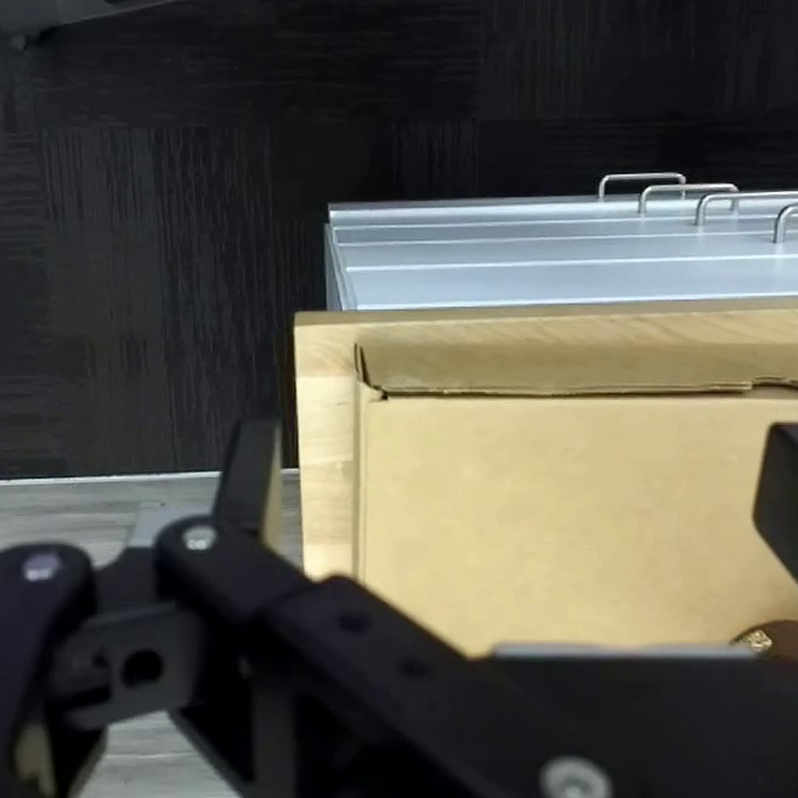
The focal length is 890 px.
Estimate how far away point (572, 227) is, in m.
0.837
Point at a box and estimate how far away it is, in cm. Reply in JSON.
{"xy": [558, 459], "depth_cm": 33.7}
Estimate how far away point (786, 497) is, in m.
0.150
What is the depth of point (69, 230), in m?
1.228
